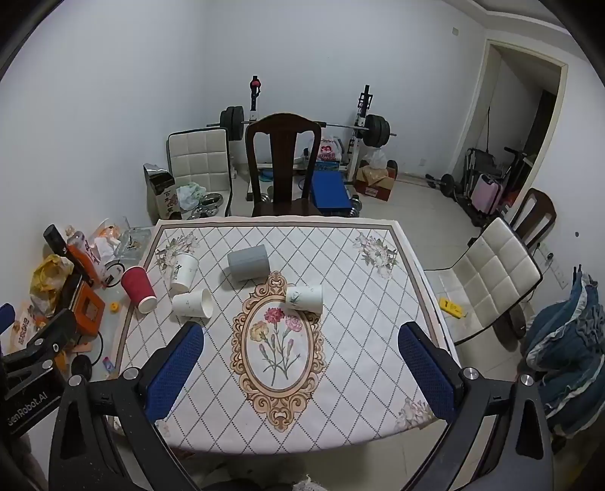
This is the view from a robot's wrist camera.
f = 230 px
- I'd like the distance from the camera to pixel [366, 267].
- About 67.3 centimetres from the camera.
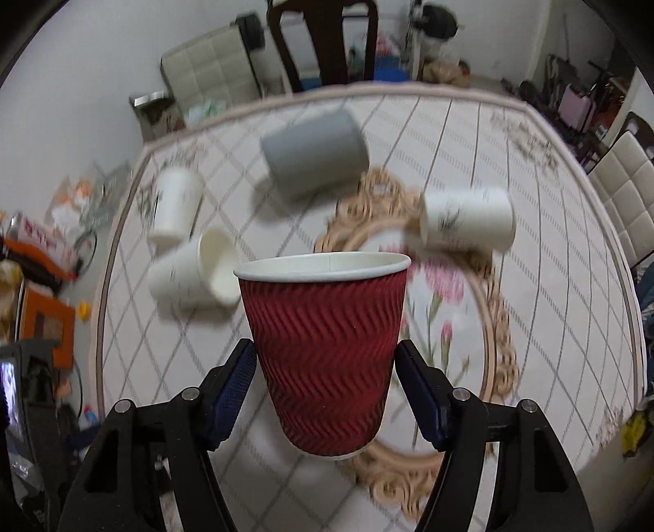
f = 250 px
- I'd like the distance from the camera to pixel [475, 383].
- About 18.3 centimetres from the camera.
